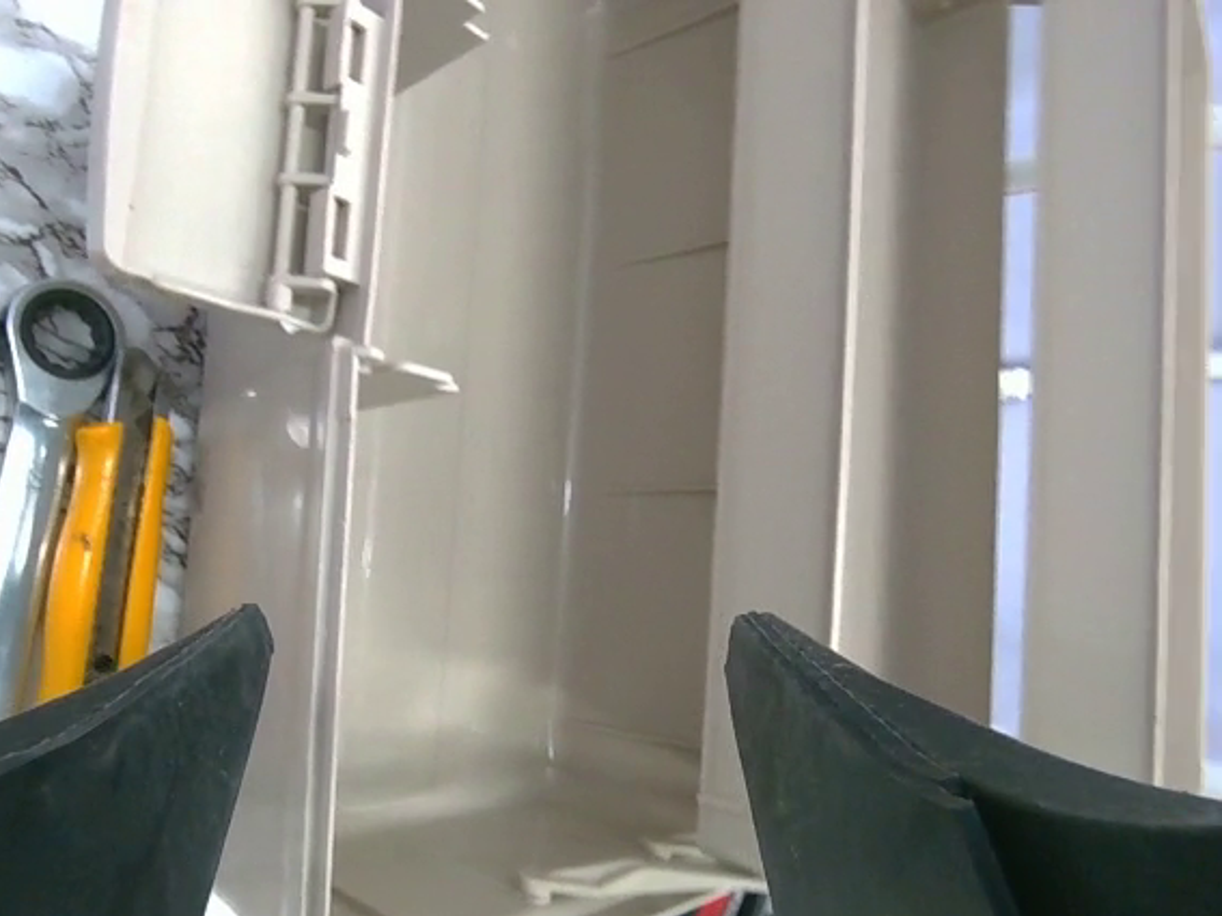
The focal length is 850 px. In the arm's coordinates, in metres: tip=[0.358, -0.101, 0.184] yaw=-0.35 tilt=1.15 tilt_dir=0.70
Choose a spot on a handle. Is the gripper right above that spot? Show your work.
Handle: pixel (74, 576)
Going straight down, the gripper lands at: (310, 619)
Error right in the image ~ -0.018 m
Error up in the image ~ 0.009 m
Image right, in the arm's axes = (cos(yaw), sin(yaw)) = (cos(-0.35), sin(-0.35)) = (0.939, -0.343)
Image up, in the arm's axes = (-sin(yaw), cos(yaw)) = (0.343, 0.939)
Move = error right * image right + error up * image up = -0.018 * (0.939, -0.343) + 0.009 * (0.343, 0.939) = (-0.014, 0.015) m
Goal = tip + move = (0.358, -0.101) + (-0.014, 0.015) = (0.344, -0.086) m
Length of the move = sqrt((-0.014)**2 + 0.015**2) = 0.021 m
Lined up (within 0.02 m)? 0.021 >= 0.02, so no
